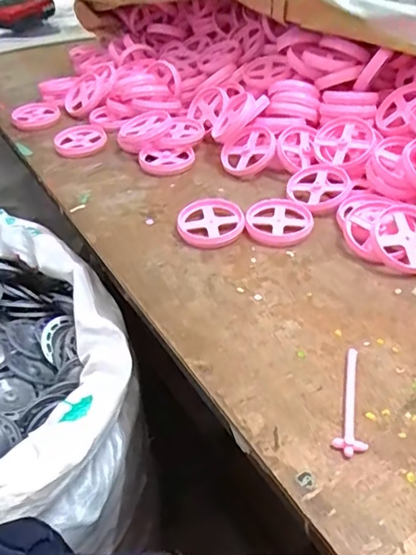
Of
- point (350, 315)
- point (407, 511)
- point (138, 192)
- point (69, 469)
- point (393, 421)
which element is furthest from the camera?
point (138, 192)

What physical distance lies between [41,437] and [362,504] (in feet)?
0.788

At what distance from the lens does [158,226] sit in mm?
530

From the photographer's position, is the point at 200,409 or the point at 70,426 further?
the point at 200,409

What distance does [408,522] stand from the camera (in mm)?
295

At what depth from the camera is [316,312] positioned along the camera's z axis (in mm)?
426

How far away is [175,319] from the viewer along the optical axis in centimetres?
43.1

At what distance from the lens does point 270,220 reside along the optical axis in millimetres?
514

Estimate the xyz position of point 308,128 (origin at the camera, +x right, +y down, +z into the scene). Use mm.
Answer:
(115, -170, 601)

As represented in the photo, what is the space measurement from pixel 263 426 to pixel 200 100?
1.610ft

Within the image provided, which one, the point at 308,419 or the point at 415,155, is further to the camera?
the point at 415,155

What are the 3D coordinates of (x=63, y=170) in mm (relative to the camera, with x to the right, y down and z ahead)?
(-172, -128, 631)

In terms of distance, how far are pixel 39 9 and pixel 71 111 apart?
0.471 metres

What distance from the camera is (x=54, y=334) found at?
0.538m

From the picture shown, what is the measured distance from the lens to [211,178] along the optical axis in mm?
596

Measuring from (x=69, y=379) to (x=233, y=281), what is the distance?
17.9 cm

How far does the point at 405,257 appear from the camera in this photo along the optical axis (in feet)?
1.499

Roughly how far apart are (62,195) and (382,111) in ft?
1.242

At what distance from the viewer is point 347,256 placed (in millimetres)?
479

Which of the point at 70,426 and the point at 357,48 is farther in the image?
the point at 357,48

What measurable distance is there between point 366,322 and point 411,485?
0.137 metres

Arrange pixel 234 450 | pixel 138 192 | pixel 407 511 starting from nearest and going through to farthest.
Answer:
pixel 407 511, pixel 138 192, pixel 234 450

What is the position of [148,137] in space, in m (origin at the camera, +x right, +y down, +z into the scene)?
(-0.072, -0.169, 0.638)
